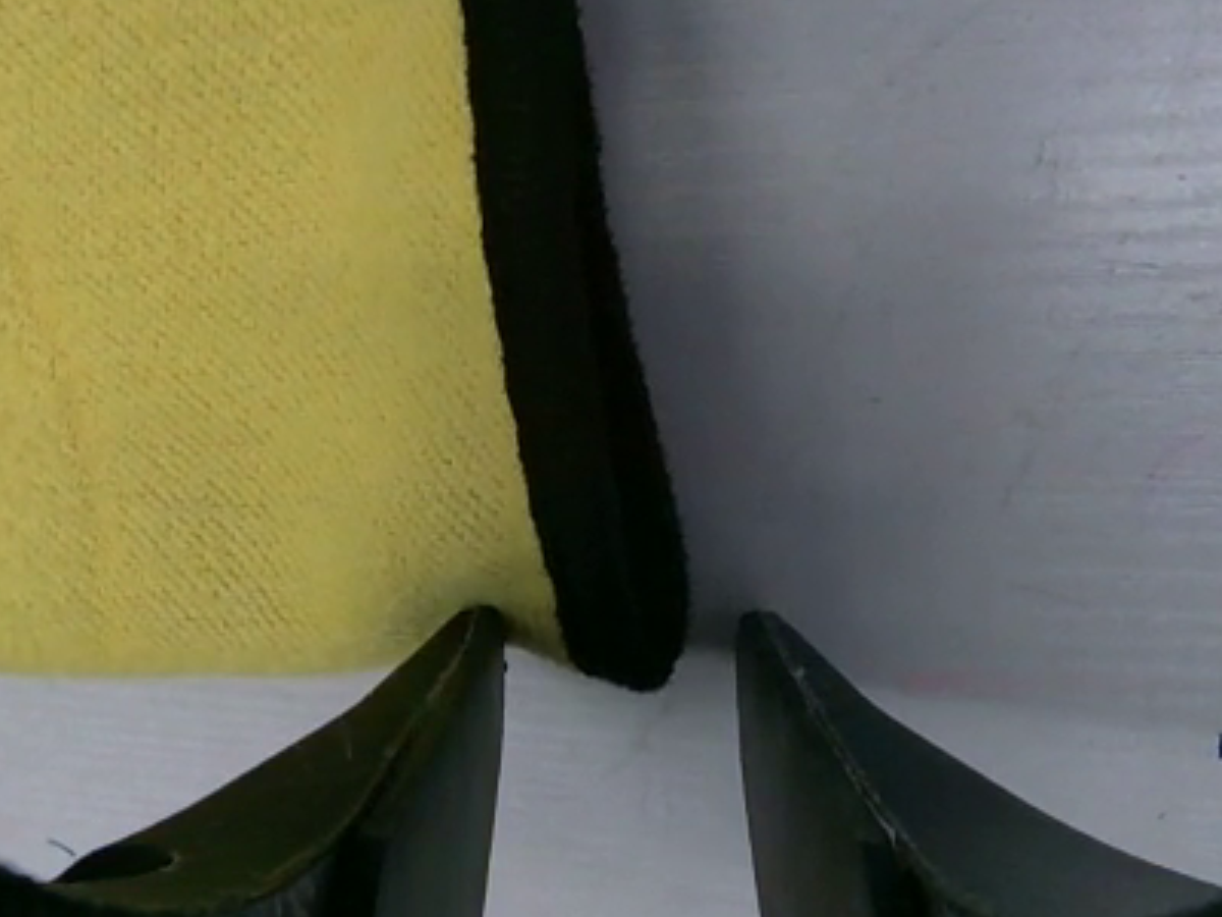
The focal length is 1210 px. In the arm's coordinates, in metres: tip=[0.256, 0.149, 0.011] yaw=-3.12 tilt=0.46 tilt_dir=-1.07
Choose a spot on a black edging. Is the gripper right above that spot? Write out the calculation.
Black edging: at (588, 438)
Where the gripper would land: (618, 640)
Gap right in the image ≈ -0.001 m
Gap up in the image ≈ 0.029 m
Image right, in the arm's axes = (cos(yaw), sin(yaw)) = (cos(-3.12), sin(-3.12)) = (-1.000, -0.022)
Image up, in the arm's axes = (-sin(yaw), cos(yaw)) = (0.022, -1.000)
Move = gap right * image right + gap up * image up = -0.001 * (-1.000, -0.022) + 0.029 * (0.022, -1.000) = (0.002, -0.029) m
New position = tip + move = (0.256, 0.149) + (0.002, -0.029) = (0.258, 0.120) m
Length of the move = sqrt(0.002^2 + (-0.029)^2) = 0.029 m
Lined up (within 0.02 m)? 0.029 >= 0.02, so no
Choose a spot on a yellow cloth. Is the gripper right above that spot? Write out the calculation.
Yellow cloth: at (65, 325)
Where the gripper would land: (618, 640)
Gap right in the image ≈ -0.069 m
Gap up in the image ≈ 0.036 m
Image right, in the arm's axes = (cos(yaw), sin(yaw)) = (cos(-3.12), sin(-3.12)) = (-1.000, -0.022)
Image up, in the arm's axes = (-sin(yaw), cos(yaw)) = (0.022, -1.000)
Move = gap right * image right + gap up * image up = -0.069 * (-1.000, -0.022) + 0.036 * (0.022, -1.000) = (0.070, -0.034) m
New position = tip + move = (0.256, 0.149) + (0.070, -0.034) = (0.326, 0.115) m
Length of the move = sqrt(0.070^2 + (-0.034)^2) = 0.078 m
Lined up (within 0.02 m)? 0.078 >= 0.02, so no
